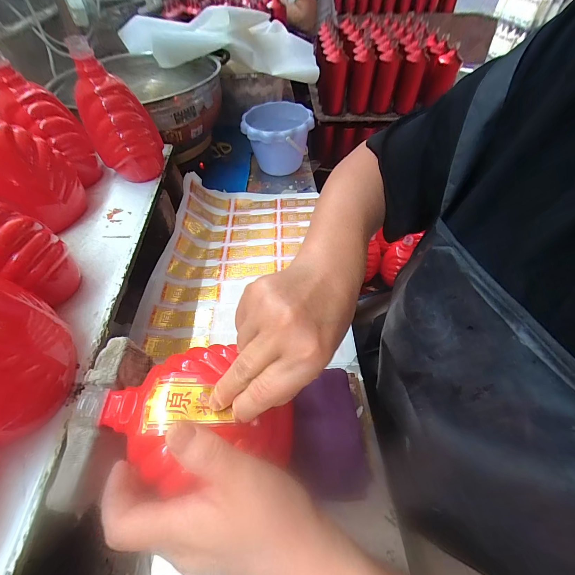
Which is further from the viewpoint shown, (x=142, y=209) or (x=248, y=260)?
(x=248, y=260)

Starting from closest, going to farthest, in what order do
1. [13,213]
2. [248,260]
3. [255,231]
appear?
[13,213]
[248,260]
[255,231]

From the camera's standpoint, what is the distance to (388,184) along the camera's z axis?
0.936ft

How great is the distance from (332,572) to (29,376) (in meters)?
0.243

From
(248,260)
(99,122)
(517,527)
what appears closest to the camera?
(517,527)

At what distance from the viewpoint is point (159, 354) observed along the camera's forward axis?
39.6cm

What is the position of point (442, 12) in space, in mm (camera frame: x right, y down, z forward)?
(1101, -1960, 1983)

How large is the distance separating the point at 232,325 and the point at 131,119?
0.303 m

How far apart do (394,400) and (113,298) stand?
0.313 meters

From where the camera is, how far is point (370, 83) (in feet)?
3.585

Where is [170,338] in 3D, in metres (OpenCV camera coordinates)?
(-0.173, 0.075, 0.410)

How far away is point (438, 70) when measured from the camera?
3.375ft

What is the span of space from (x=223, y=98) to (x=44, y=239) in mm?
600

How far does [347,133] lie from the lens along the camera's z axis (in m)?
1.240

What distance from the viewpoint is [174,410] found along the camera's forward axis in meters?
0.203

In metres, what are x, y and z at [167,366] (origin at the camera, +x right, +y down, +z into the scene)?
(-0.102, 0.067, 0.237)

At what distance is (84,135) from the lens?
39.2 centimetres

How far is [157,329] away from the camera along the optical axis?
414mm

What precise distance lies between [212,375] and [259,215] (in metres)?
0.421

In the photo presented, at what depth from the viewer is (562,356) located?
161mm

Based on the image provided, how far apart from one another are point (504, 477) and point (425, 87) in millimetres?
1324

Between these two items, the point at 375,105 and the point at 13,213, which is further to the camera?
the point at 375,105

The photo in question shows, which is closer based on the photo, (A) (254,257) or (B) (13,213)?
(B) (13,213)
